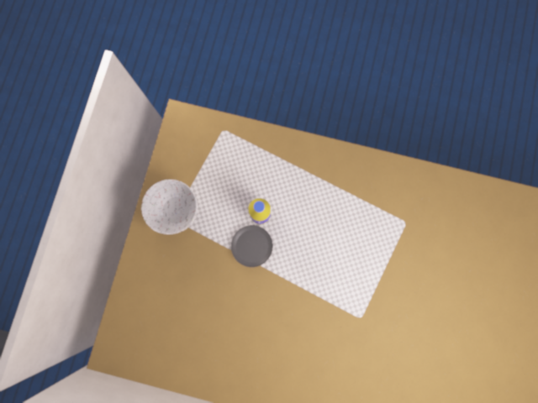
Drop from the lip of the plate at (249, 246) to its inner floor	1.0 centimetres
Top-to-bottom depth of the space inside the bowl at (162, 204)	8.7 centimetres
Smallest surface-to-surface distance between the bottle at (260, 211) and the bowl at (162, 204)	15.8 centimetres
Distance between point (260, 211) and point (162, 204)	36.7 centimetres
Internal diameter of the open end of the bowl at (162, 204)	16.4 centimetres
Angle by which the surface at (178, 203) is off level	0°
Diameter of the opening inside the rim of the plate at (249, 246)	13.3 centimetres
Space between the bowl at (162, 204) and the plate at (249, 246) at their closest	13.5 centimetres
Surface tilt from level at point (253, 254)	0°
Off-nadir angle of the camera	9°
